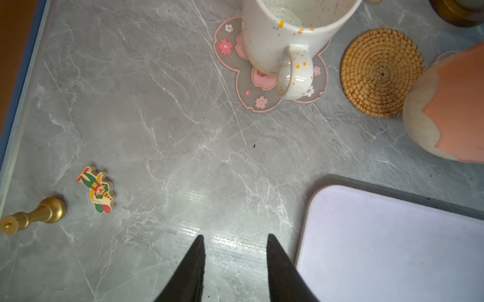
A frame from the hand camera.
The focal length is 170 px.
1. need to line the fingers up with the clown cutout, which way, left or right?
left
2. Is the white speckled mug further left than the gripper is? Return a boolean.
false
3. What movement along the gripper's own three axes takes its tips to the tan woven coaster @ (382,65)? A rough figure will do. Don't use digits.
right nineteen centimetres, up eight centimetres, forward eighteen centimetres
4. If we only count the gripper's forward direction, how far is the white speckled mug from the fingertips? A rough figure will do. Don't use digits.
eight centimetres
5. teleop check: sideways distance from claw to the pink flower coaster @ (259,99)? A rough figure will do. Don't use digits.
right three centimetres
